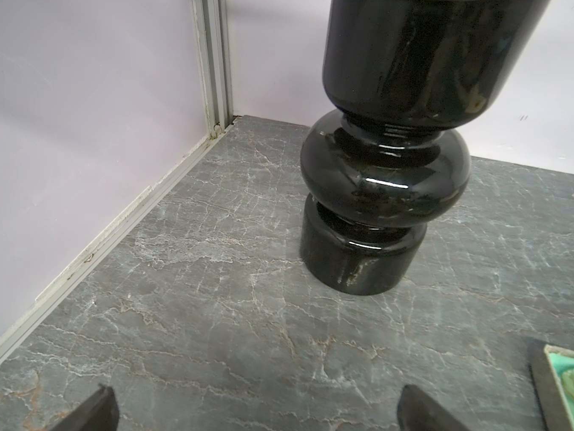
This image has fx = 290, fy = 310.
(1) How far does the TCP still need to travel forward to reach the level of the black vase?
[A] 299 mm [B] 147 mm [C] 72 mm
Solution: C
(2) Compute the up-down displacement of the black vase from the gripper's pointing axis in the tool frame.
[A] 99 mm down [B] 99 mm up
Solution: B
(3) left or right of the jaws: the black vase
[A] left [B] right
Solution: B
